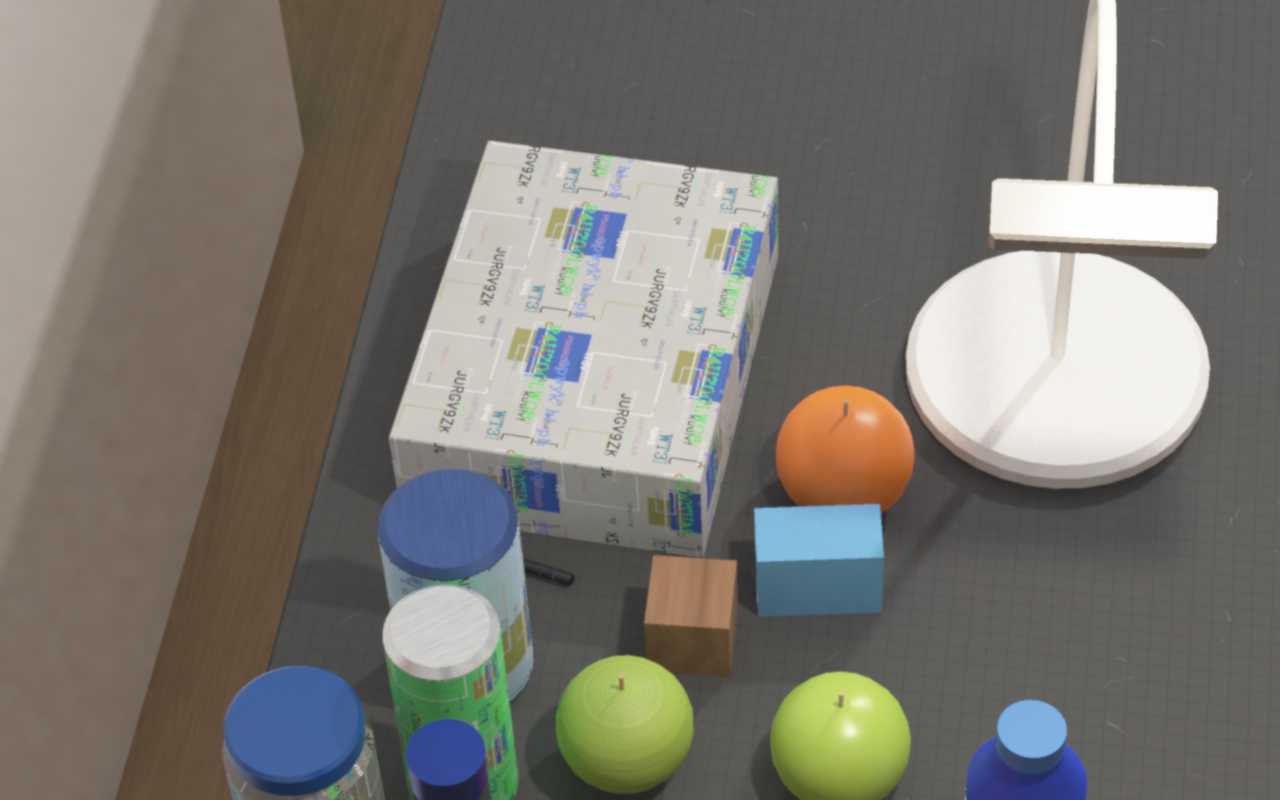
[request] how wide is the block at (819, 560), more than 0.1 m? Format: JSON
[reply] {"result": false}
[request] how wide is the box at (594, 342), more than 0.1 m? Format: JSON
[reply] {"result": true}
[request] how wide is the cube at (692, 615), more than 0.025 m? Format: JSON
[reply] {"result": true}
